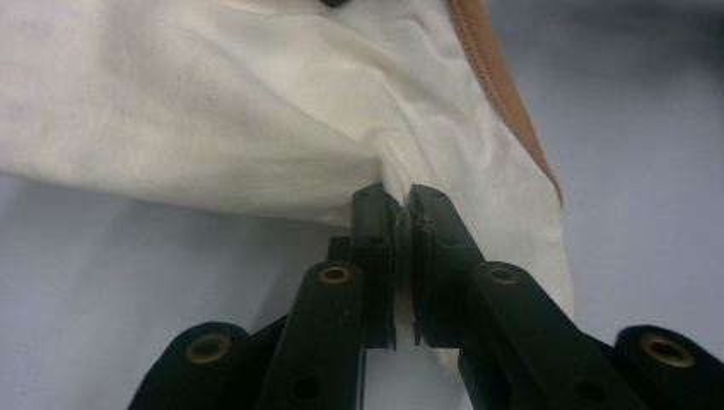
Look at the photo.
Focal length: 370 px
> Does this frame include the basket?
no
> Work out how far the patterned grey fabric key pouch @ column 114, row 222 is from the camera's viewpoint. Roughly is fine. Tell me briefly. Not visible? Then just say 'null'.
null
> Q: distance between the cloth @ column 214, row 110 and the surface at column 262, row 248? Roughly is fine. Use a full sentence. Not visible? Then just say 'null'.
Between the cloth @ column 214, row 110 and the surface at column 262, row 248, the distance is 3 inches.
